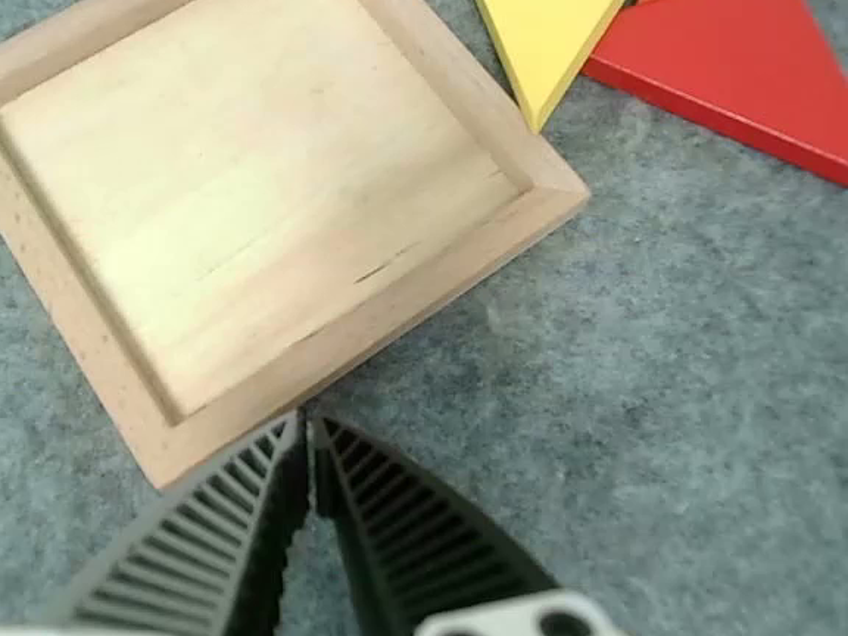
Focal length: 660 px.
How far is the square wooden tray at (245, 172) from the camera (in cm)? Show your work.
True size ~ 11.9 cm
Opposite edges: (37, 290), (450, 35)
Apparent size = sqrt((450 - 37)**2 + (290 - 35)**2) = 485 px
Distance = focal length * true size / apparent size = 660 * 11.9 / 485 = 16.2 cm
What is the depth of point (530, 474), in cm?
15.2
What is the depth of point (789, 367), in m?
0.16
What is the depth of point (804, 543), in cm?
14.8
